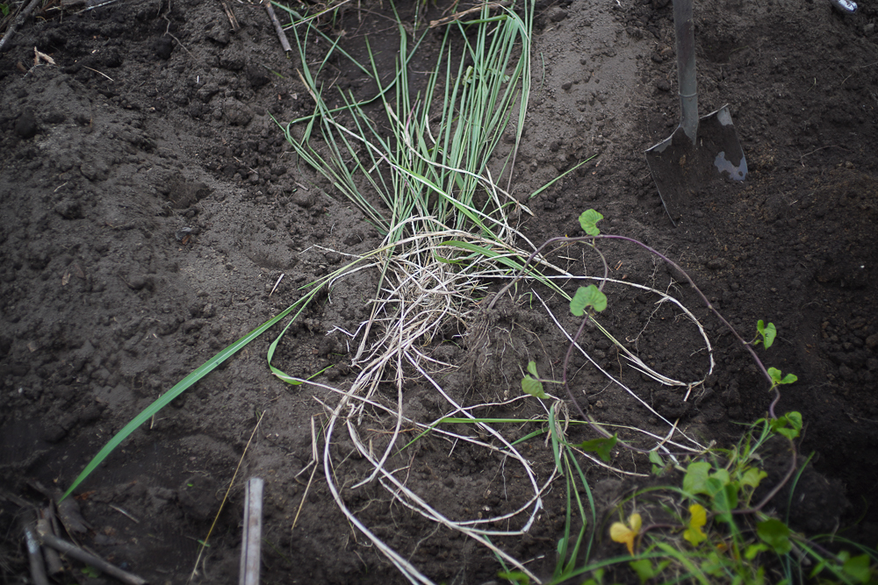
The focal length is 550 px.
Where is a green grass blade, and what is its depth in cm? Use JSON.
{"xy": [174, 395], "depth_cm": 88.2}
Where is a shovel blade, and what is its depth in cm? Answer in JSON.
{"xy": [696, 162], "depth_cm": 114.2}
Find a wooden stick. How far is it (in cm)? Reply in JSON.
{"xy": [47, 551], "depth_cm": 76.3}
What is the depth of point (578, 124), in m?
1.220
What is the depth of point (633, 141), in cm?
119.7
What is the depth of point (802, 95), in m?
1.199
